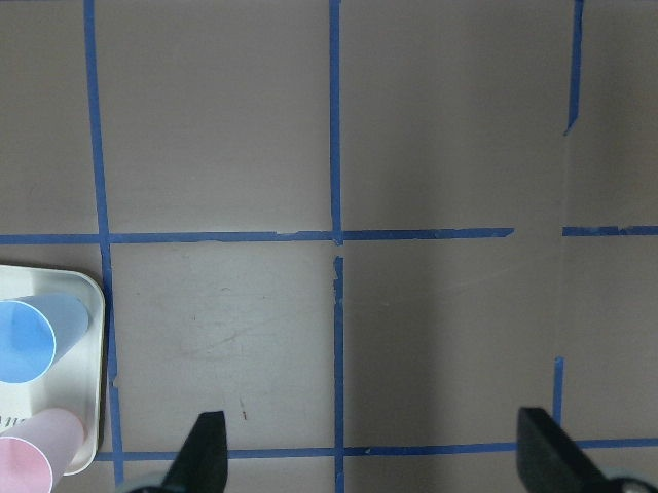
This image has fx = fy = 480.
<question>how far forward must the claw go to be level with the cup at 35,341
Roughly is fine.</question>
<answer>12 in</answer>
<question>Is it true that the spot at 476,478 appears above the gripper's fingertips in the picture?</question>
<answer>no</answer>
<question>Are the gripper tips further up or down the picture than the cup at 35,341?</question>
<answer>down</answer>
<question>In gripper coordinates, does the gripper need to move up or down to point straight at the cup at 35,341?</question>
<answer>down</answer>
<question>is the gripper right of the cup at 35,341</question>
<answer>yes</answer>
